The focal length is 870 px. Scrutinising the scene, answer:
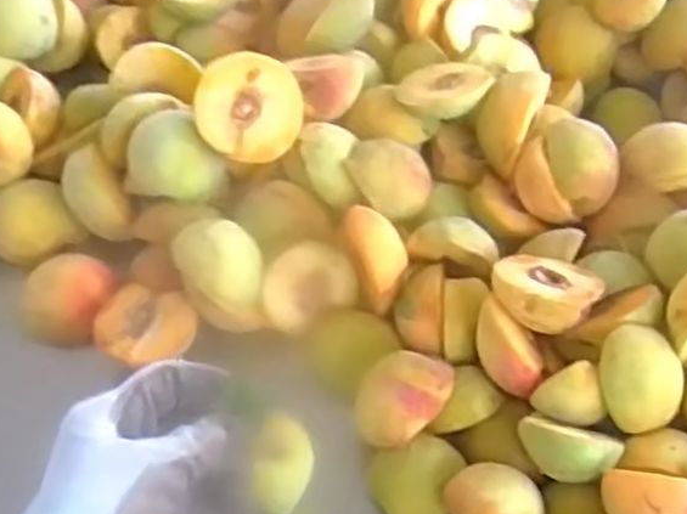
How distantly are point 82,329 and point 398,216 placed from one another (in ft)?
0.665

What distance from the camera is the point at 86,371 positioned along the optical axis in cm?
53.0

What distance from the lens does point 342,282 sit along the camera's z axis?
0.546 metres

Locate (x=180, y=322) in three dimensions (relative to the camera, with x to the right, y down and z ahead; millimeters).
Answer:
(-97, 42, 543)

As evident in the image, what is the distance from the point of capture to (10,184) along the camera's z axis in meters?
0.619

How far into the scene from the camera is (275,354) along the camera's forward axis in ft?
1.845

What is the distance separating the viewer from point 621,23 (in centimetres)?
67.6

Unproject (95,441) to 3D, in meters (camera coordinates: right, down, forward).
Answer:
(-0.106, 0.082, 0.387)

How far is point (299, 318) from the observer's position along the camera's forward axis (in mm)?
548

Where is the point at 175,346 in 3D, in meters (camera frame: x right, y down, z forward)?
(-0.098, 0.055, 0.533)

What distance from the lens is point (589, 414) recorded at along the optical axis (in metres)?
0.453

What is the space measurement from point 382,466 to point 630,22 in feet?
1.338

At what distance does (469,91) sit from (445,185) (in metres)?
0.061

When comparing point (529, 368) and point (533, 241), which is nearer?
point (529, 368)

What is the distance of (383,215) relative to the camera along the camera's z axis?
54.3cm

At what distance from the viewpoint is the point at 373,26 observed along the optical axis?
0.652 m

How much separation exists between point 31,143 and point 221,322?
0.638 ft

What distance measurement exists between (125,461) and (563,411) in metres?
0.224

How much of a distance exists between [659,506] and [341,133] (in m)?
0.301
